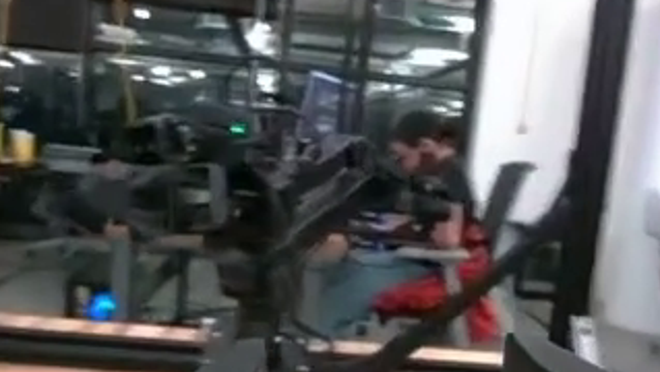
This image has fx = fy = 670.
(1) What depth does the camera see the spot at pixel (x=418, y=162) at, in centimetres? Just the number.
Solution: 233.3
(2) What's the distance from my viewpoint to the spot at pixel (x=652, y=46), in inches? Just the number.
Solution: 160.7
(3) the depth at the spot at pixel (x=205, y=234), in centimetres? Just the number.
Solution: 65.0
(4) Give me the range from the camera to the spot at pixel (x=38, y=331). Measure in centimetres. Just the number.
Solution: 81.4
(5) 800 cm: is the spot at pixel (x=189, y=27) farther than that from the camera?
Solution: no
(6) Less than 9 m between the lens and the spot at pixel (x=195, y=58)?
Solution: yes
